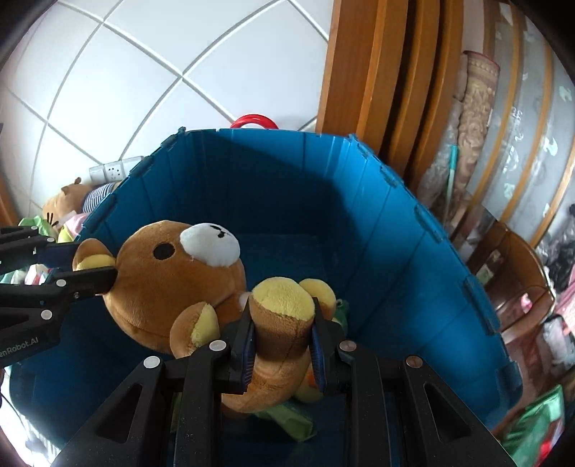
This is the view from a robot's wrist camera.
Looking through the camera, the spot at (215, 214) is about 579 mm away.
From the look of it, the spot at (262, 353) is 97 mm from the camera.
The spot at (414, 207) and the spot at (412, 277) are 89 mm apart.
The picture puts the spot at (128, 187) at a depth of 233 mm.
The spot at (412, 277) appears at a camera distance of 240 mm.
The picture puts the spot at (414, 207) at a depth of 248 mm.
